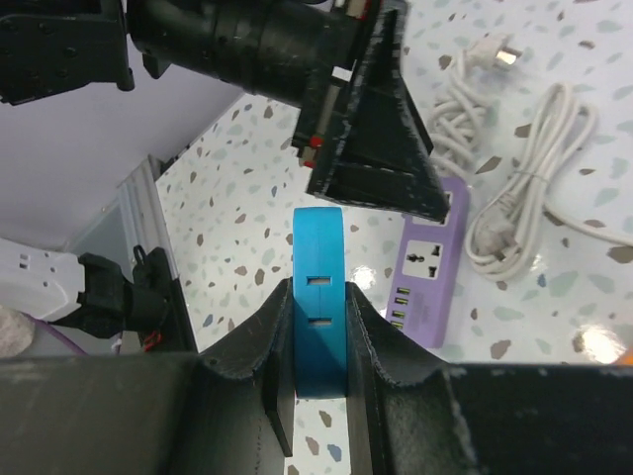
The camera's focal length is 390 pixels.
**will need to grip the blue plug near [318, 248], how wide is it
Report lengths in metres.**
0.016 meters

**The length of the blue plug near [318, 248] is what?
A. 0.119 meters B. 0.060 meters C. 0.030 meters D. 0.236 meters**
B

**Estimate the distance between the camera and the blue plug near [318, 248].
A. 0.124 meters B. 0.178 meters**
A

